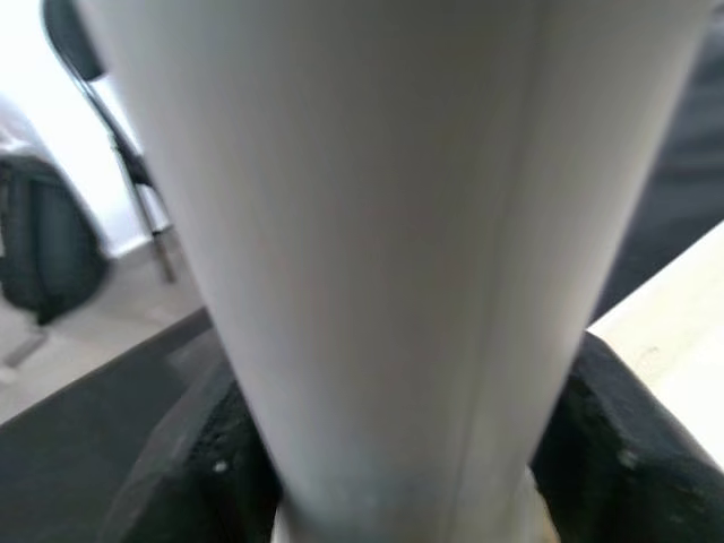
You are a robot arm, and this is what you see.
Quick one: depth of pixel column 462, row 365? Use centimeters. about 5.2 centimeters
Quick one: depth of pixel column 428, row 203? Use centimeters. about 4.2 centimeters
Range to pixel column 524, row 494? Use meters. about 0.069 meters
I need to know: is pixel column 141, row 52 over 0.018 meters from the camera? yep
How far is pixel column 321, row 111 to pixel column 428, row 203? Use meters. about 0.012 meters
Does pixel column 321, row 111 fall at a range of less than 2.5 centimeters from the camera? nope
